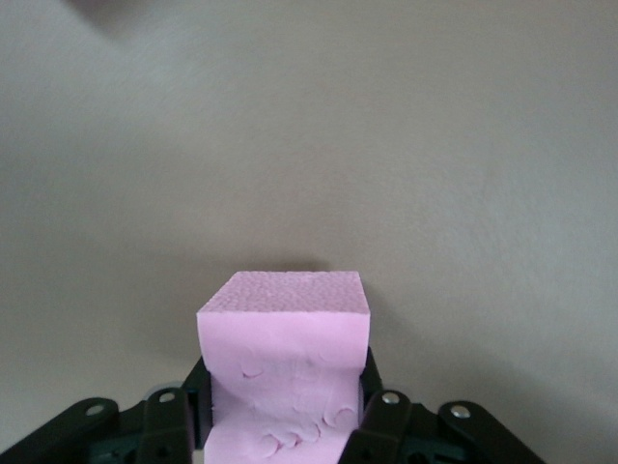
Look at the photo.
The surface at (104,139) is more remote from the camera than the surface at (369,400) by 3.0 inches.
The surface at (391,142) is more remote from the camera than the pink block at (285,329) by 2.9 inches.
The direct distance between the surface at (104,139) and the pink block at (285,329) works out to 5.7 inches.
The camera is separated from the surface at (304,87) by 7.7 inches.
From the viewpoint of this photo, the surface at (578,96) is 7.9 inches away.
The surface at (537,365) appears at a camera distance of 8.5 inches.
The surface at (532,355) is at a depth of 8.4 inches.
